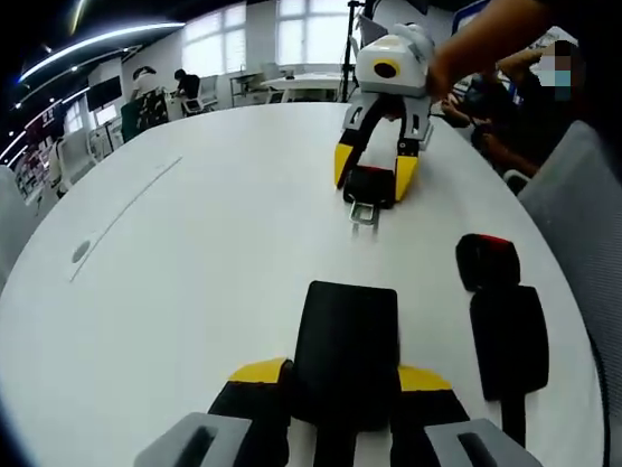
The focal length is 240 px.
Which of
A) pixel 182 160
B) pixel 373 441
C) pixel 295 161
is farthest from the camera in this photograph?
pixel 182 160

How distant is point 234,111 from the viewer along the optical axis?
0.699 m

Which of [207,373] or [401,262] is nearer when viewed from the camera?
[207,373]

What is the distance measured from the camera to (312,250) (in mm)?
192

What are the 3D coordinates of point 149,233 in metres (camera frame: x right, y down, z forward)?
(-0.188, -0.004, 0.228)

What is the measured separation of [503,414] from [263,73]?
7.504 ft

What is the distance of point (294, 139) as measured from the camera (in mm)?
397

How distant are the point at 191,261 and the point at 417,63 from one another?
290 mm

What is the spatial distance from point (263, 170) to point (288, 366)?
0.856ft

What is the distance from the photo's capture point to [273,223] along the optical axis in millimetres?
221

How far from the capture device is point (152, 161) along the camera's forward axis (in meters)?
0.421

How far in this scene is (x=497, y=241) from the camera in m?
0.146

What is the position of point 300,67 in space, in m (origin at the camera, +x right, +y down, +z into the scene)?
(-0.233, -2.476, 2.912)

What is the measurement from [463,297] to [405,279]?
0.049 metres

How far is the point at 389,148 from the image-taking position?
0.358 m

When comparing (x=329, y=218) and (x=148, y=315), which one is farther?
(x=329, y=218)

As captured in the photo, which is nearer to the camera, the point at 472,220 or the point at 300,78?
the point at 472,220

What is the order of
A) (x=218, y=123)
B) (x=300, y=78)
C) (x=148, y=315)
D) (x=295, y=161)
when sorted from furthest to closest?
1. (x=300, y=78)
2. (x=218, y=123)
3. (x=295, y=161)
4. (x=148, y=315)

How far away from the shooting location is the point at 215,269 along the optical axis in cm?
18.2

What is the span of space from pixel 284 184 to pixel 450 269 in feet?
0.656

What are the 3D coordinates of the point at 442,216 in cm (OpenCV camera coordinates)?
(13.5, -2.0, 21.8)

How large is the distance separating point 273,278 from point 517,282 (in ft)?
0.615

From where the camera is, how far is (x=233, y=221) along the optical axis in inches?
8.98
